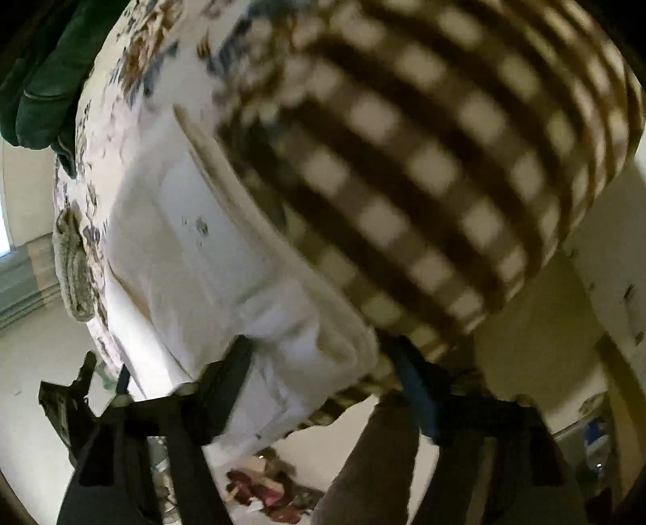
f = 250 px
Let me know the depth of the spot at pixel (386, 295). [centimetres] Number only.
12.1
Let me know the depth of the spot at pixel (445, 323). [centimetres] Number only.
12.0
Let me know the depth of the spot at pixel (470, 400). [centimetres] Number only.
6.1
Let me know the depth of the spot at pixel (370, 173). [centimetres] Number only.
10.2
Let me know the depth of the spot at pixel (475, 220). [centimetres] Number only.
9.0
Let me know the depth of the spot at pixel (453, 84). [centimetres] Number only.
7.0
